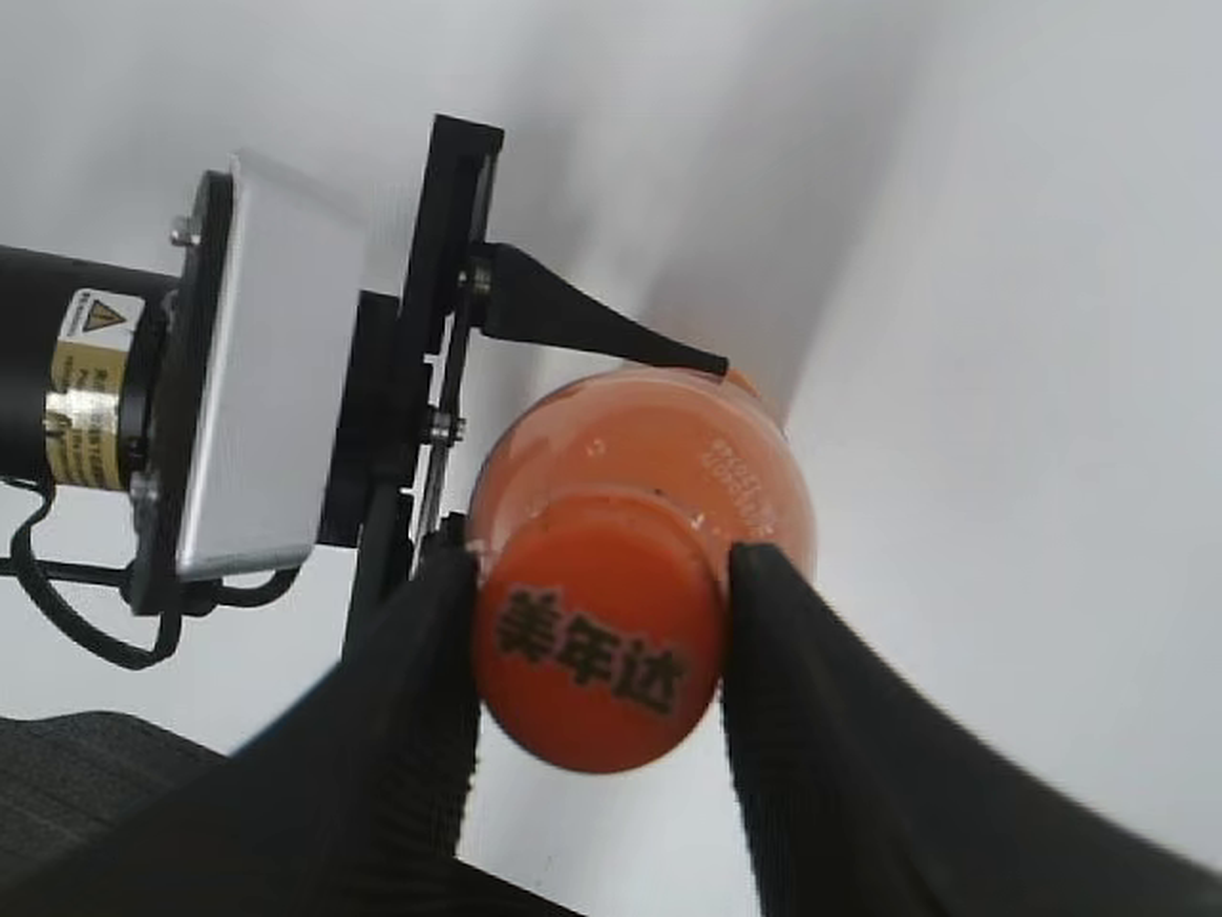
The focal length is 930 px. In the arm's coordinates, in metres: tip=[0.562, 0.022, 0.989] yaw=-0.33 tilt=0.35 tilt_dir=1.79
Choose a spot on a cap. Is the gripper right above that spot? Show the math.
Cap: pixel (598, 652)
Spot straight below the gripper: (606, 620)
Error right in the picture ≈ 0.001 m
Error up in the picture ≈ 0.003 m
Picture right, in the arm's axes = (cos(yaw), sin(yaw)) = (cos(-0.33), sin(-0.33)) = (0.946, -0.324)
Picture up, in the arm's axes = (-sin(yaw), cos(yaw)) = (0.324, 0.946)
Move = error right × picture right + error up × picture up = 0.001 × (0.946, -0.324) + 0.003 × (0.324, 0.946) = (0.002, 0.003) m
Target = tip + move = (0.562, 0.022) + (0.002, 0.003) = (0.564, 0.025) m
Length of the move = √(0.002² + 0.003²) = 0.004 m
Lined up (within 0.02 m)? 0.004 < 0.02, so yes
